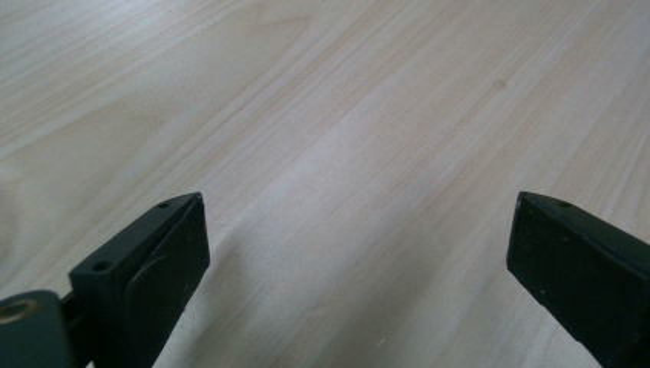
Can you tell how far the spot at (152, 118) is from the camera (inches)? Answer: 5.2
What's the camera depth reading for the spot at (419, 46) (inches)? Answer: 6.0
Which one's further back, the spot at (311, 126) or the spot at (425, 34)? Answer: spot at (425, 34)
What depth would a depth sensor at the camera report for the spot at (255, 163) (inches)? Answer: 5.0
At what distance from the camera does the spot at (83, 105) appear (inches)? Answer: 5.2
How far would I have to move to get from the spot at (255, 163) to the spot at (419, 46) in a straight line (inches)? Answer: 3.7
